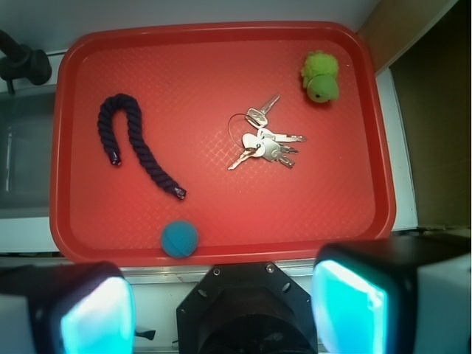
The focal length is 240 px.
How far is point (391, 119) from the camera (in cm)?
33.0
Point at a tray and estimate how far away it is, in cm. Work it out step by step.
Position in the image: (221, 254)
Endpoints: (52, 152), (384, 135)
Apparent size = √((384 − 52)² + (152 − 135)²) = 332 px
True size ≈ 43.7 cm
Distance = focal length × true size / apparent size = 240 × 43.7 / 332 = 31.6 cm
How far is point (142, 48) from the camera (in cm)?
33.9
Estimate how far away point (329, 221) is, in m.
0.311
